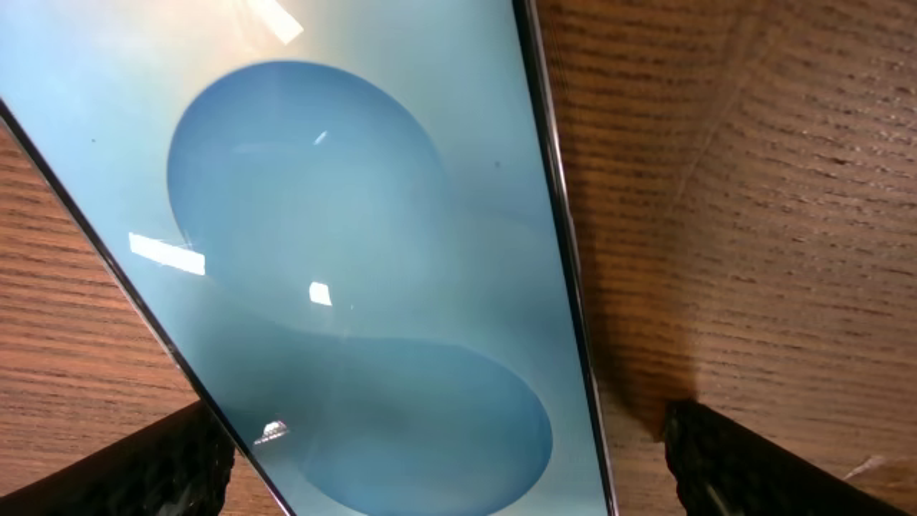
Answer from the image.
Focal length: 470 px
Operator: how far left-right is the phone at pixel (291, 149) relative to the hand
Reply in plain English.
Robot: To line the gripper up with the phone at pixel (291, 149), it needs to move 0.024m left.
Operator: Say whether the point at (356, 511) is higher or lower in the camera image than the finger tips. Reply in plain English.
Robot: In the camera image, the point at (356, 511) appears lower than the finger tips.
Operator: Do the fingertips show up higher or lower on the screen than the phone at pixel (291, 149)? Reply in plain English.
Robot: The fingertips are lower in the photo.
